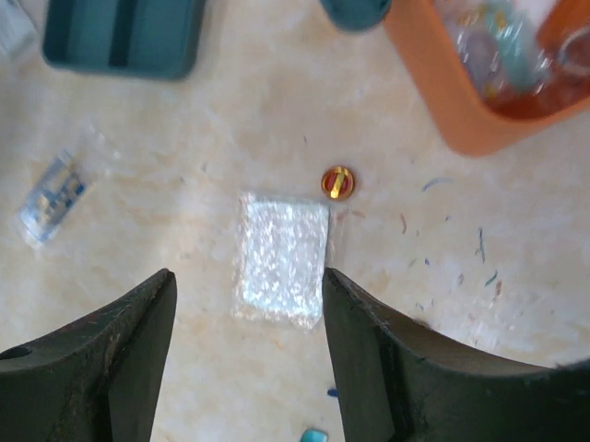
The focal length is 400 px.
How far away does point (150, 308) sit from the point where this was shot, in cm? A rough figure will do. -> 11 cm.
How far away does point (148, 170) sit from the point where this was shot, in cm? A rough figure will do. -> 36 cm.
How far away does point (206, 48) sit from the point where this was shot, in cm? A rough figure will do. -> 34 cm.
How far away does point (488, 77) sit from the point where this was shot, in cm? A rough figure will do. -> 27 cm.
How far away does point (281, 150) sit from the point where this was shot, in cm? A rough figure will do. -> 33 cm.
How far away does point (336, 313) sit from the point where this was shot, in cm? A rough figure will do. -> 13 cm.
